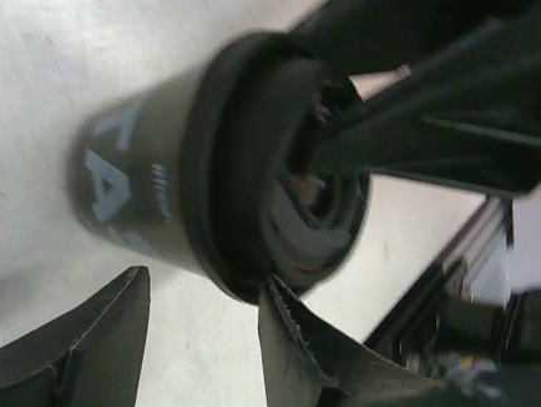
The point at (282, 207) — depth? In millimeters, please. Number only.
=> 139
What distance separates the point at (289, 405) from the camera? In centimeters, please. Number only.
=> 9.2
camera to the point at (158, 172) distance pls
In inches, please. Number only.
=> 5.4
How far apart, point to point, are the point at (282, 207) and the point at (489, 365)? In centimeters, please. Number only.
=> 41.9
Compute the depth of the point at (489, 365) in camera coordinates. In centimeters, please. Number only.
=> 47.5
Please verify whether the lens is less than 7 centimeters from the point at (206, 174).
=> nope
